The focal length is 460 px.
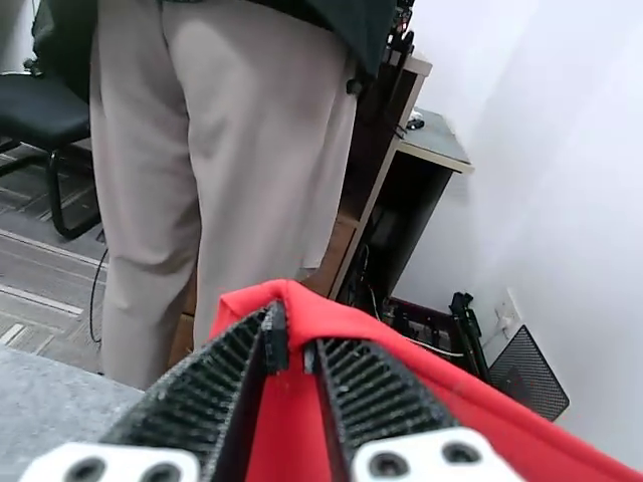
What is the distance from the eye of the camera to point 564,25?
2.876ft

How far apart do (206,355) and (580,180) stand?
2.942ft

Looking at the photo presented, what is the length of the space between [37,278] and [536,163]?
1.236m

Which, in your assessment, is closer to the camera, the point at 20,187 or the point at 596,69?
the point at 596,69

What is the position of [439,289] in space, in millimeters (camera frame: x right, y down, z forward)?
(326, 140, 1151)

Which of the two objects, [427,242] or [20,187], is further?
[20,187]

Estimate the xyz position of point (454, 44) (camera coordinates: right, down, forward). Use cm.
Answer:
(29.9, -39.1, 94.9)

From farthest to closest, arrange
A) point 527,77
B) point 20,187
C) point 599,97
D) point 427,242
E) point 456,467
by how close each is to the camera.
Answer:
point 20,187 > point 427,242 > point 527,77 > point 599,97 > point 456,467

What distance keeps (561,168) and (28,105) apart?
1393mm

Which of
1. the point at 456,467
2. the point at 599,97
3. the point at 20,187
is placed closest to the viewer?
the point at 456,467

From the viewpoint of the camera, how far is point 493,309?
1.043 m

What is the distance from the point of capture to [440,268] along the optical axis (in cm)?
112.9

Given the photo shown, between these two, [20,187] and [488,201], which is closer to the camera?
[488,201]

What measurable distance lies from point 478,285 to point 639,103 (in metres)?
0.522

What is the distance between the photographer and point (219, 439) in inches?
3.18

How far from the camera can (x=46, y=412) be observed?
32.6 centimetres

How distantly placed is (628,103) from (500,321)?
19.54 inches

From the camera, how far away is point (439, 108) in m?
1.009

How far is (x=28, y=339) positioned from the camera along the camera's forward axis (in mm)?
1036

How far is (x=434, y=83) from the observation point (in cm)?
99.0

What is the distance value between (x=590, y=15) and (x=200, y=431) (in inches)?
39.62

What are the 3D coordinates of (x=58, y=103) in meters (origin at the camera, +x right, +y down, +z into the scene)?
(-0.762, -0.395, 1.395)

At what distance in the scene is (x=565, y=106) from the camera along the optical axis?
874mm
